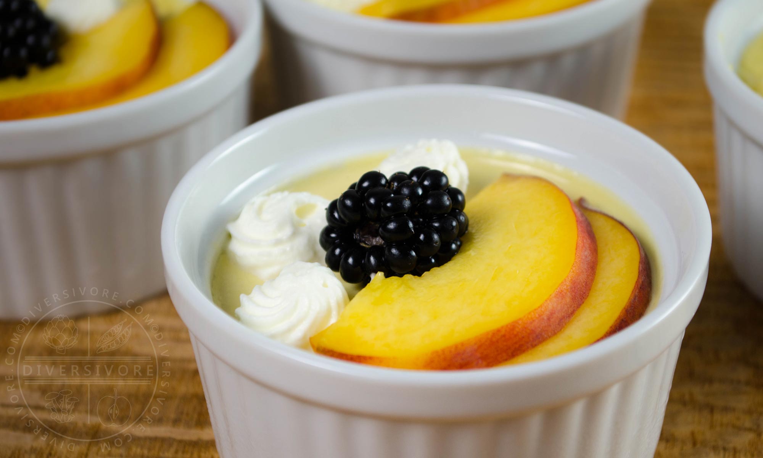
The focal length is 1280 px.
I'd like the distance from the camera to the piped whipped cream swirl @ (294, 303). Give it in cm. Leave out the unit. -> 21.1
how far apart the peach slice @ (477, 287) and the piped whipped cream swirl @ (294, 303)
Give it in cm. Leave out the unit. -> 3.0
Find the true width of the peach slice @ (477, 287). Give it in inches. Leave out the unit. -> 1.0
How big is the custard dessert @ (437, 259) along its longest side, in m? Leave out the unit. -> 0.074
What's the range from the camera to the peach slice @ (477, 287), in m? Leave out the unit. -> 0.209
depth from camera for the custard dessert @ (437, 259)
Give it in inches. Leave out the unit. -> 8.6
